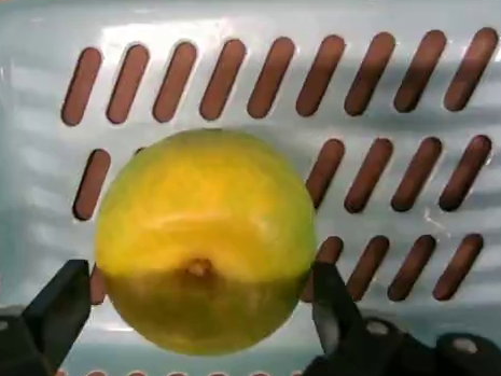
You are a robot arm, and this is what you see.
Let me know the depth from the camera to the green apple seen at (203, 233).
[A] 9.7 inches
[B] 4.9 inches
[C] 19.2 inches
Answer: B
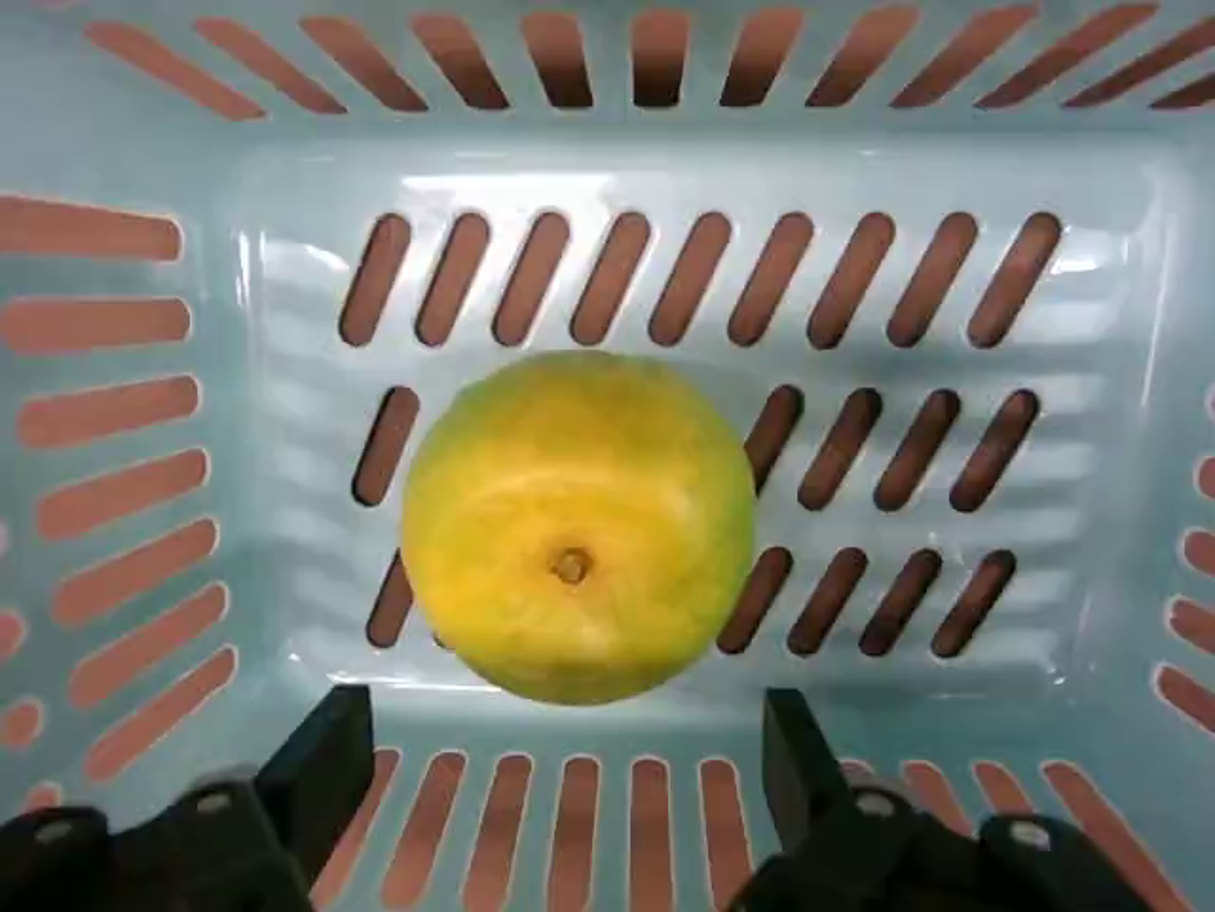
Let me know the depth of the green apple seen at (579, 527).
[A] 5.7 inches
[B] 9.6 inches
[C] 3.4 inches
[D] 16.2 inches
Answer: A
